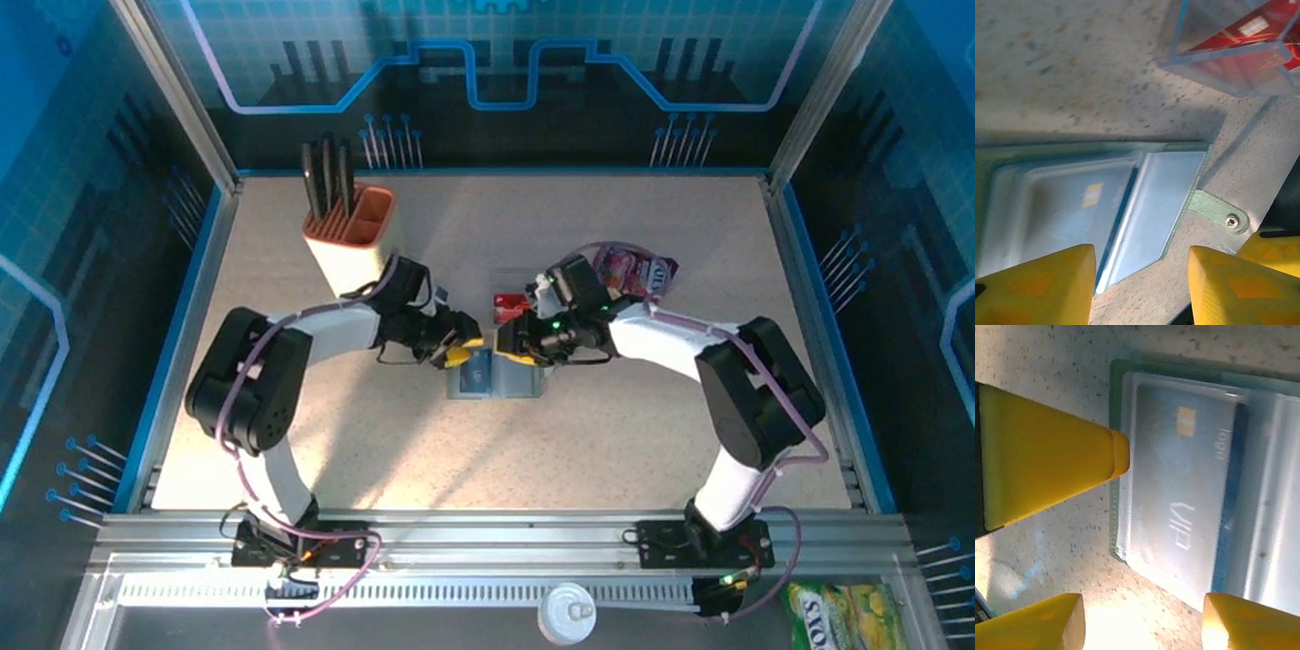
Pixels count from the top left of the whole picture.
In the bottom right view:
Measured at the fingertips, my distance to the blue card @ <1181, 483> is 3 inches.
